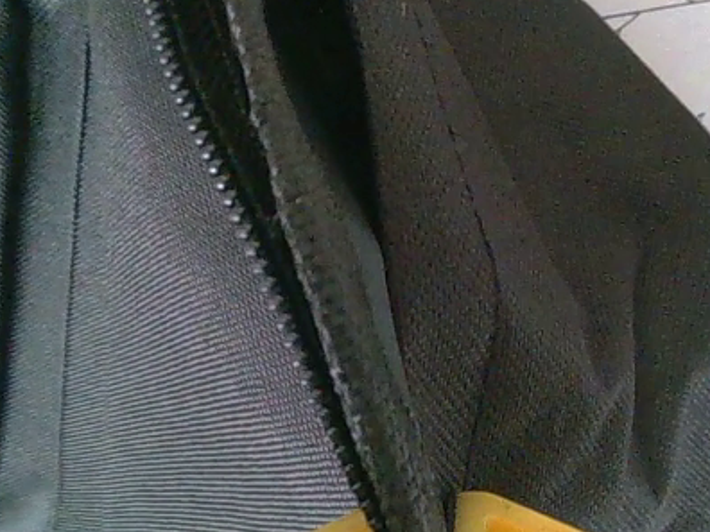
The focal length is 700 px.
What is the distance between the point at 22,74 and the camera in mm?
251

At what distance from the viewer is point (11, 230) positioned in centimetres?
25.8

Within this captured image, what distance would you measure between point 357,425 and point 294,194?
0.084 feet

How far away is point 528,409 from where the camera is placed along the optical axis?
0.392ft

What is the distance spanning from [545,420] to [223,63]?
0.261 ft

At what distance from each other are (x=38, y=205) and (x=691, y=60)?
0.213 meters

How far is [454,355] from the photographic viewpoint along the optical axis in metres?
0.116

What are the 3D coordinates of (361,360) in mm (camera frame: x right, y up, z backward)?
(1, -10, -73)

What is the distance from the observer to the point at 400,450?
0.074 meters

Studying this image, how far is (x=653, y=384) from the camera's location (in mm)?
150

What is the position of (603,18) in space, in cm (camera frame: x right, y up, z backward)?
(6.8, 6.8, -18.5)

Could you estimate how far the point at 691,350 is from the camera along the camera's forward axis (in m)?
0.152

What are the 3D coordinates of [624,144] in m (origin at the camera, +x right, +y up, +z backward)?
(0.067, 0.030, -0.168)

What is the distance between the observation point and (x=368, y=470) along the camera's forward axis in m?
0.073

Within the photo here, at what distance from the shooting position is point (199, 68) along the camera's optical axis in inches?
3.35

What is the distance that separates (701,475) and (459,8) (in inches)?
5.04
